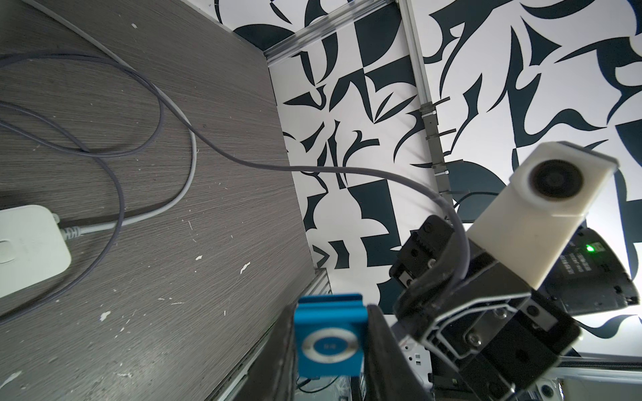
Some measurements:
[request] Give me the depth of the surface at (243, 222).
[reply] 52 cm
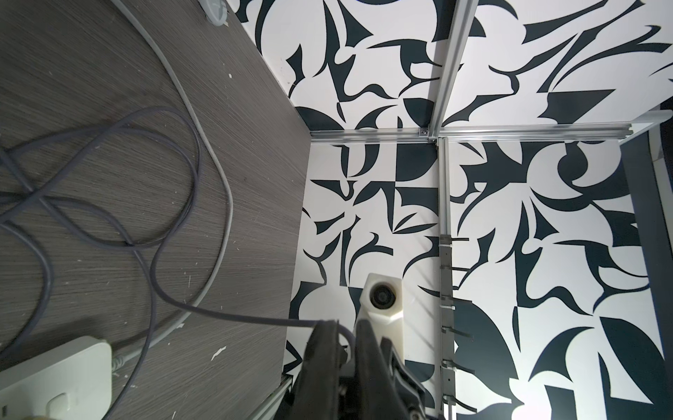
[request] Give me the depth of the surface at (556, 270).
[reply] 64 cm
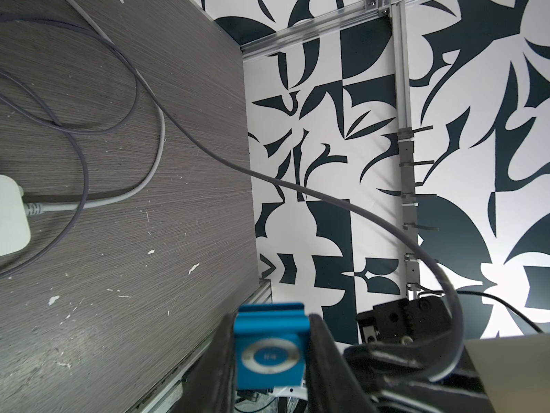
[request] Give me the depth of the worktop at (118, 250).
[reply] 34 cm
